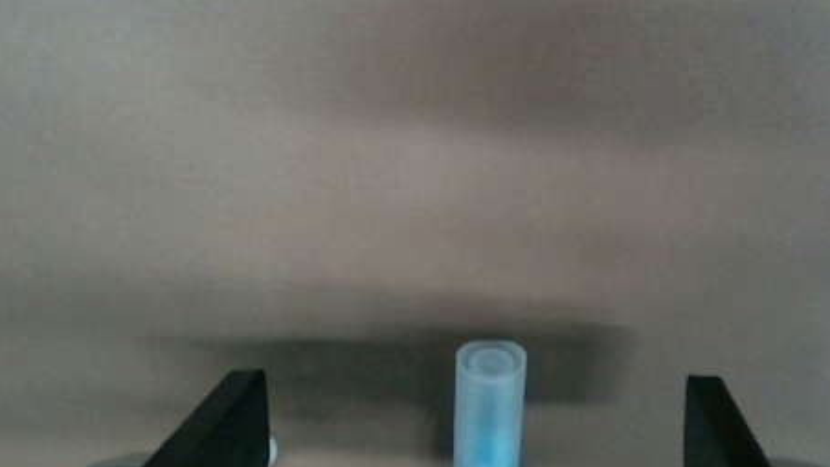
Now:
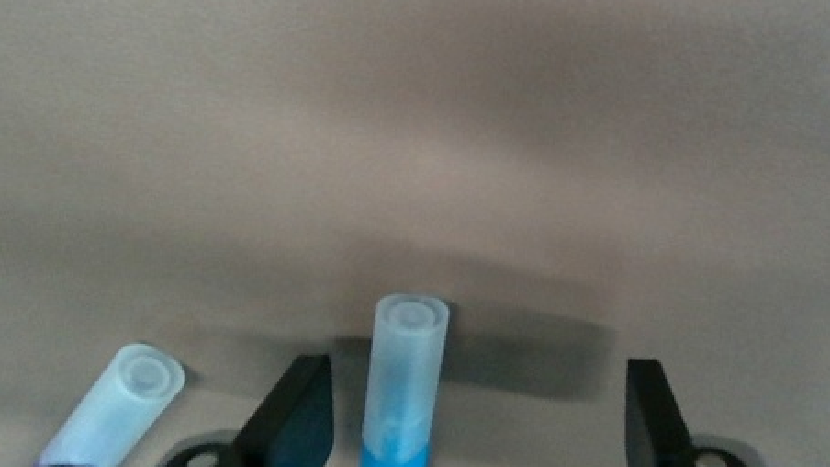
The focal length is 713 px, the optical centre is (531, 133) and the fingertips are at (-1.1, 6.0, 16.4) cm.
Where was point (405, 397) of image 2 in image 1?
[494, 442]
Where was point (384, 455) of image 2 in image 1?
out of view
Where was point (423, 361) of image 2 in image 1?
[507, 406]
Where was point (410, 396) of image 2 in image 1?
[498, 441]
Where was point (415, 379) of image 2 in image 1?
[502, 424]
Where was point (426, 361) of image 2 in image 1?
[510, 406]
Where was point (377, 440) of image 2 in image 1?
out of view
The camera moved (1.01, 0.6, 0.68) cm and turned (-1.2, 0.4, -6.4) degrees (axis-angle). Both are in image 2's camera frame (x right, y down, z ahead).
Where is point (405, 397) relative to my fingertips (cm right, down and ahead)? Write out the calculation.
Match in image 1: (494, 442)
Lens distortion: small
With the camera's turn undone = (494, 442) rotated by (1.2, -0.4, 6.4) degrees = (456, 418)
Shift in x = 456 - 405 = 51 px
Pixels from centre = 456 - 531 = -75 px
Depth = (focal length · move right - pixels from centre · move ahead) / shift = (713 · 1.01 - (-75) · 0.68) / 51 = (720.13 - (-51)) / 51 = 771.13 / 51 = 15.1 cm
Right of the camera = (x - centre x) · depth / focal length = (405 - 531) · 15.1 / 713 = -2.7 cm
Down from the camera = (y - centre y) · depth / focal length = (397 - 133) · 15.1 / 713 = 5.6 cm
From the fingertips = (right, down, depth) - fingertips = (-2.7, 5.6, 15.1) - (-1.1, 6.0, 16.4) = (-1.6, -0.4, -1.3) cm
Would the fingertips close on that exact spot? yes
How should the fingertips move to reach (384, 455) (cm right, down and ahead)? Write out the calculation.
Match in image 1: out of view, so can't triangulate
Depth ≈ 15.4 cm
Right of the camera = (x - centre x) · depth / focal length = (384 - 531) · 15.4 / 713 = -3.2 cm
Down from the camera = (y - centre y) · depth / focal length = (455 - 133) · 15.4 / 713 = 7.0 cm
From the fingertips = (right, down, depth) - fingertips = (-3.2, 7.0, 15.4) - (-1.1, 6.0, 16.4) = (-2.1, 1.0, -1.0) cm
Would the fingertips close on that exact spot? maybe
